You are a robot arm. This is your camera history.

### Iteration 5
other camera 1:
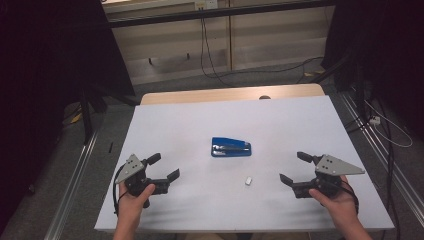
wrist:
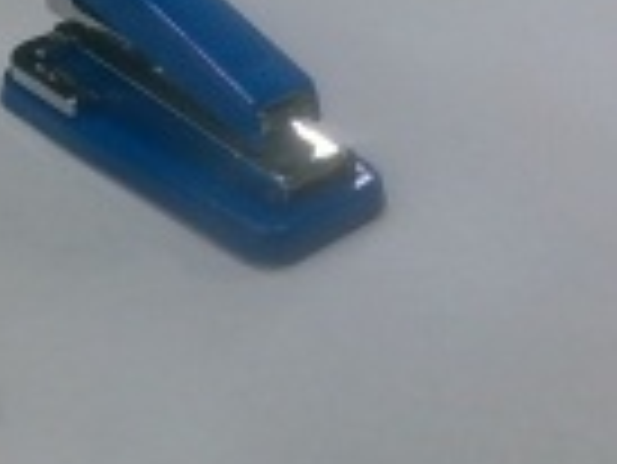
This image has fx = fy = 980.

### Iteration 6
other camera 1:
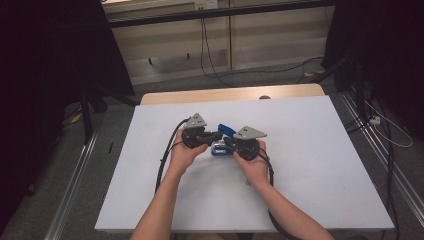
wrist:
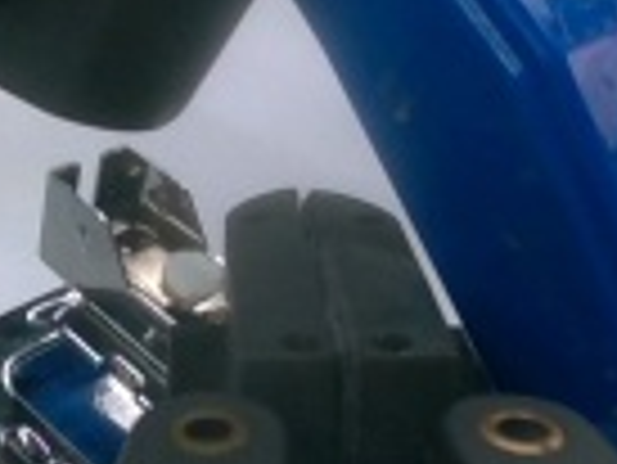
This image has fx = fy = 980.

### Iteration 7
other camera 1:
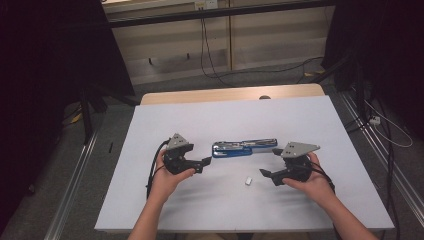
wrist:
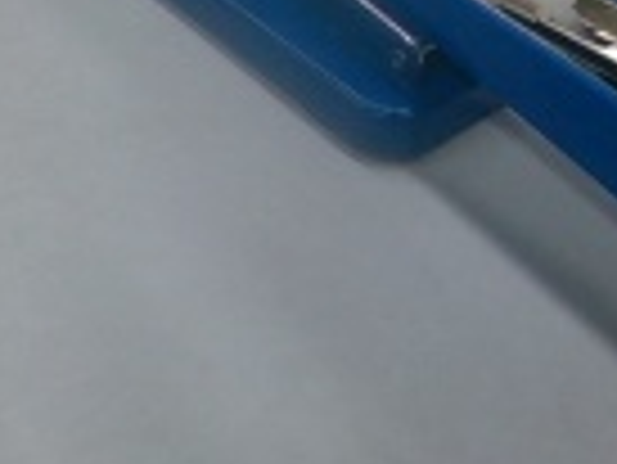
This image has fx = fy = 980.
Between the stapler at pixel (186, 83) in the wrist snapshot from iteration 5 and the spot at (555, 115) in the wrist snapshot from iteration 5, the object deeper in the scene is the spot at (555, 115) in the wrist snapshot from iteration 5.
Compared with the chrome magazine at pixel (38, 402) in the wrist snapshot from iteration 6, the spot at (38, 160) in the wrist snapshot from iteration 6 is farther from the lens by 74 millimeters.
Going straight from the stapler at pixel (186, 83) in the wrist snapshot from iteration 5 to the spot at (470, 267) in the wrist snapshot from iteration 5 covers 90 millimeters.
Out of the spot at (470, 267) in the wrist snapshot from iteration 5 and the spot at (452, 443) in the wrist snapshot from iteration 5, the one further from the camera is the spot at (470, 267) in the wrist snapshot from iteration 5.
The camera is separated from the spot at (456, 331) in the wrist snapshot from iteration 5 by 236 millimeters.
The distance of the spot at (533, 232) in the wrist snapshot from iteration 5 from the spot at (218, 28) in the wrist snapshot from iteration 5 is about 101 millimeters.
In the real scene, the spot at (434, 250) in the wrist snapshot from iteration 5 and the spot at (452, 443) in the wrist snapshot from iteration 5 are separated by 67 millimeters, point to point.
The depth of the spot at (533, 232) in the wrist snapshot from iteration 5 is 270 millimeters.
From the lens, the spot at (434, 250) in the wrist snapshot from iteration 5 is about 262 millimeters away.
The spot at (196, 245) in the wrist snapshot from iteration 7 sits 163 millimeters from the camera.
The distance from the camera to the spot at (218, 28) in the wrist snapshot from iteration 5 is 266 millimeters.
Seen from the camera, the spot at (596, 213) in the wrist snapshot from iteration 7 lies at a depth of 175 millimeters.
